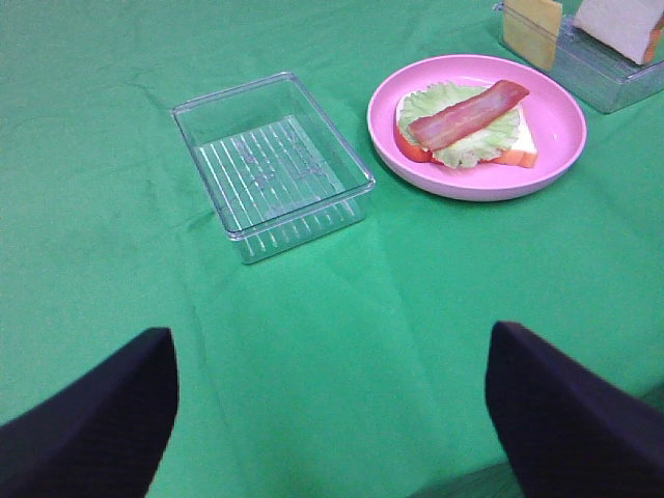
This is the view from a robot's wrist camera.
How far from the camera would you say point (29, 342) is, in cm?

about 40.3 cm

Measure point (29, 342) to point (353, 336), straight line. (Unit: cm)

about 25.2 cm

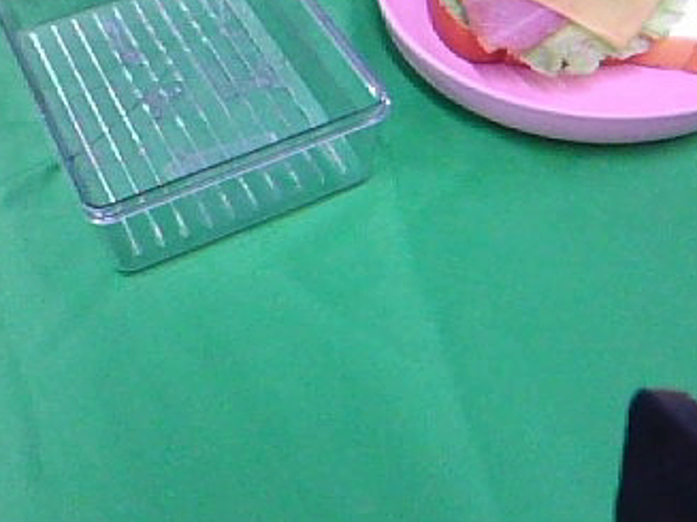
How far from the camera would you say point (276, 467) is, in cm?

about 38.8 cm

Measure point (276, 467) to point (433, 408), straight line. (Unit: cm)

about 6.4 cm

